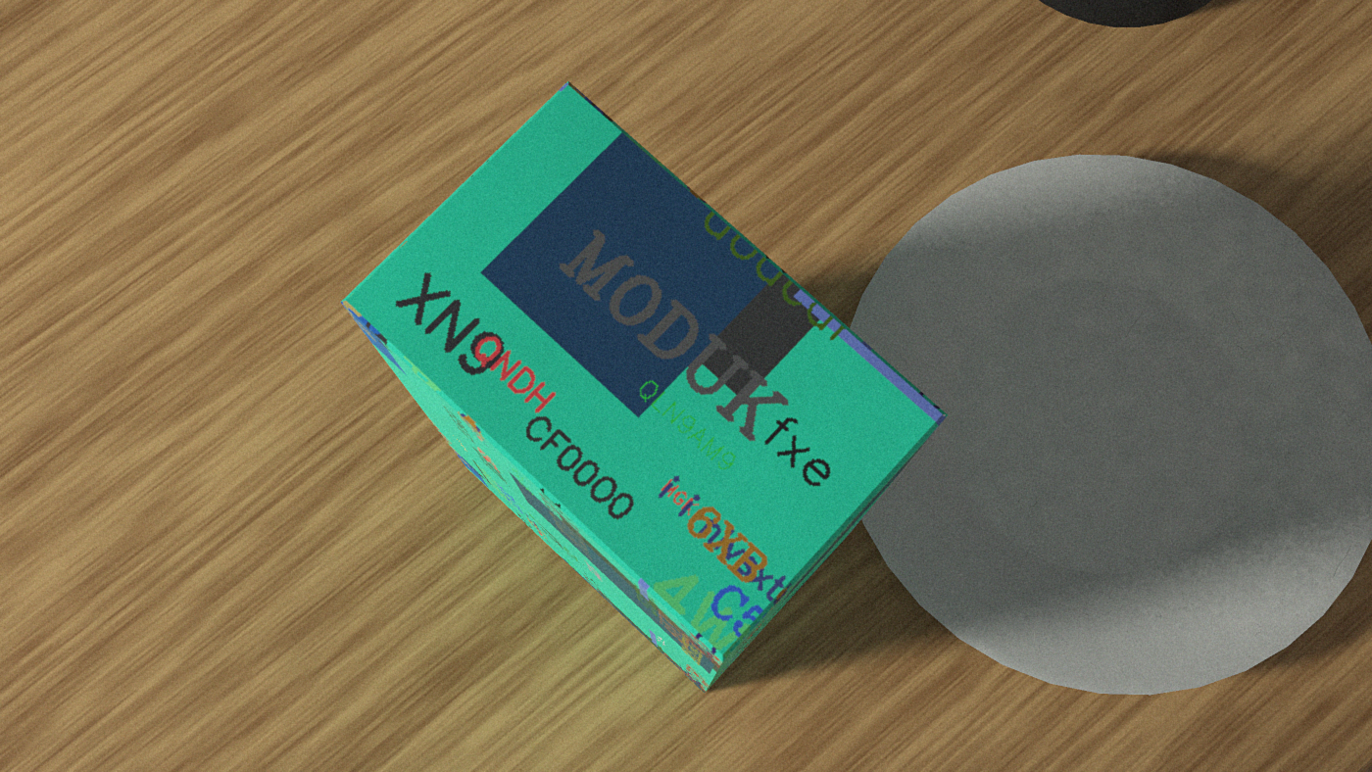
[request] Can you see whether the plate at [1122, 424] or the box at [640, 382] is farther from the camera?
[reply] plate
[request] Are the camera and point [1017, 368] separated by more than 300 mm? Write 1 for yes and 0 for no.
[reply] 1
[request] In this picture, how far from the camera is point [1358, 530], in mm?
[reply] 411
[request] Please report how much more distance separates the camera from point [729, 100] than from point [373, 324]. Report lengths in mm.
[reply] 192
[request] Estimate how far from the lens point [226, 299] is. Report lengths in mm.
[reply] 443
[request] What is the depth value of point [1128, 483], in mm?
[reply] 428
